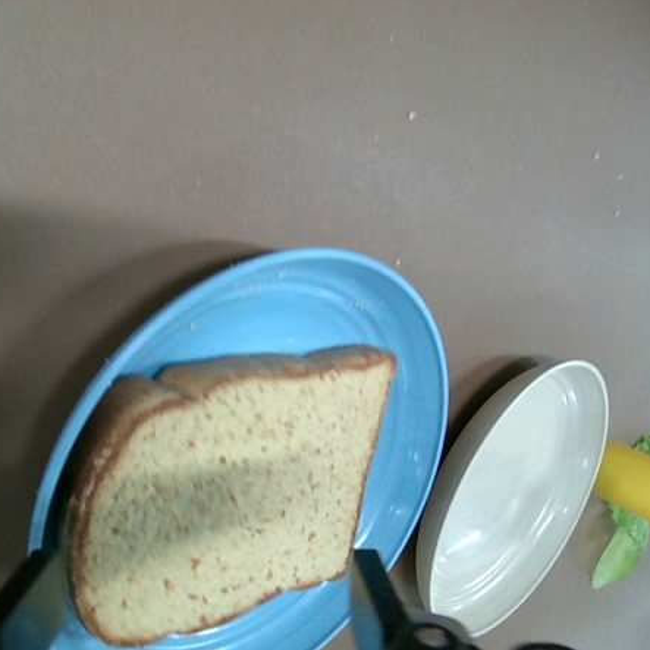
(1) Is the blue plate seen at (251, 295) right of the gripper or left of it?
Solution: Hmm, right.
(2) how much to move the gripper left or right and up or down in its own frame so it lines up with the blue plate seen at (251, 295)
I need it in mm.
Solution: The gripper should go 14 mm right and 79 mm up.
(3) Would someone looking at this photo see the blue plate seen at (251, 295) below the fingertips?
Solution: No.
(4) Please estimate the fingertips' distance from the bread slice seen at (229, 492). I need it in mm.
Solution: 47 mm from the fingertips.
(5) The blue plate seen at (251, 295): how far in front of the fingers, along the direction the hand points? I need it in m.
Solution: The blue plate seen at (251, 295): 0.053 m.
